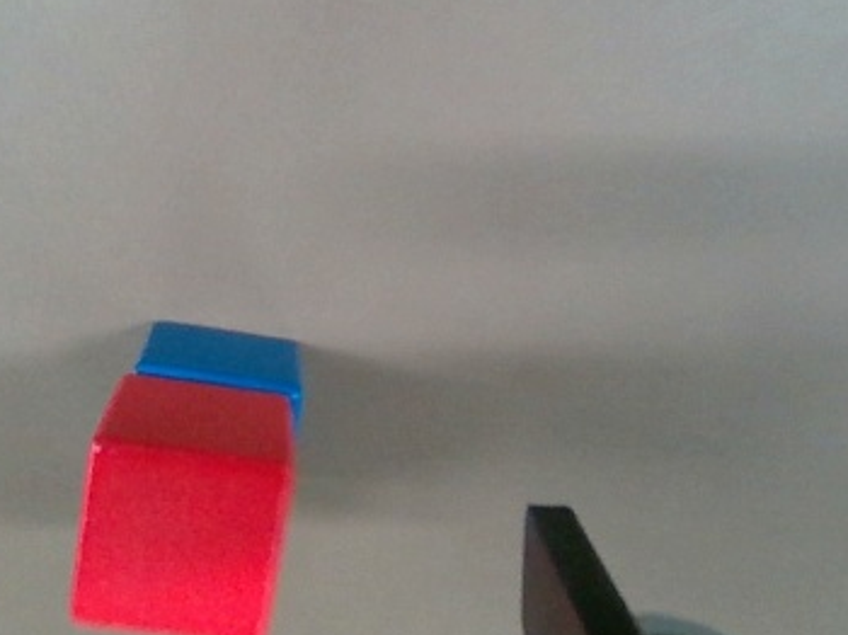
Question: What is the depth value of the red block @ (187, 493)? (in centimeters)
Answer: 23.7 centimeters

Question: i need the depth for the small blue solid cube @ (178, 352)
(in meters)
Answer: 0.294 meters

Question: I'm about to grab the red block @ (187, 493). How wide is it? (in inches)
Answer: 2.0 inches

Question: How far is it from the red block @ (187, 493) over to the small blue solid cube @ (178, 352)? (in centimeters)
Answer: 6.4 centimeters

